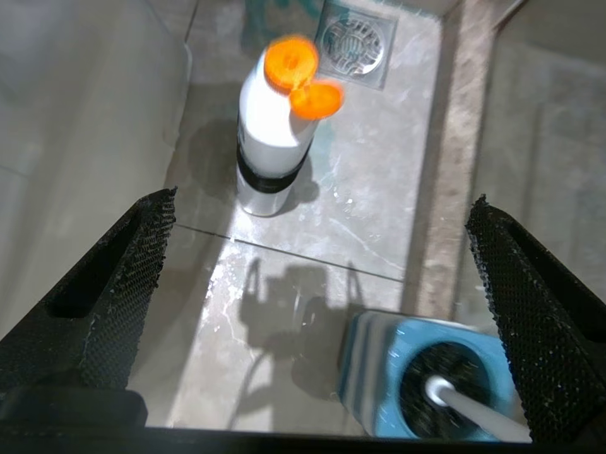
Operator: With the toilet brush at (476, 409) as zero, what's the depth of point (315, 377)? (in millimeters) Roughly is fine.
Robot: 195 millimetres
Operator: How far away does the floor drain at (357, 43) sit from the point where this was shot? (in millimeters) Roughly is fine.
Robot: 550 millimetres
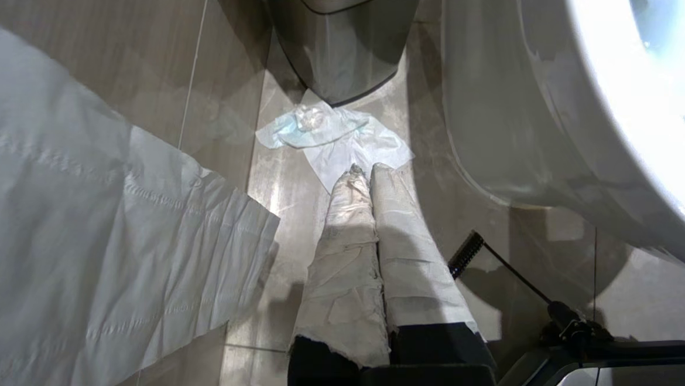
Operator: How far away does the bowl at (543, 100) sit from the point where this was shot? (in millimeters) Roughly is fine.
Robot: 331 millimetres
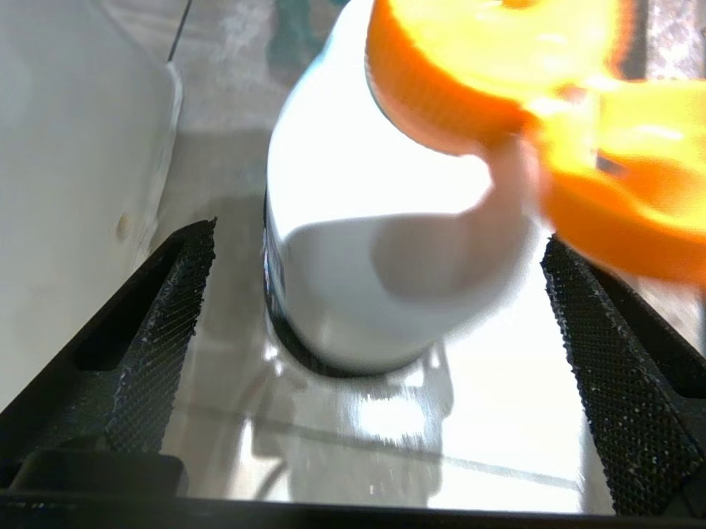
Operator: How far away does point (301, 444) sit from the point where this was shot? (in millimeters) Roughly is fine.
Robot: 303 millimetres
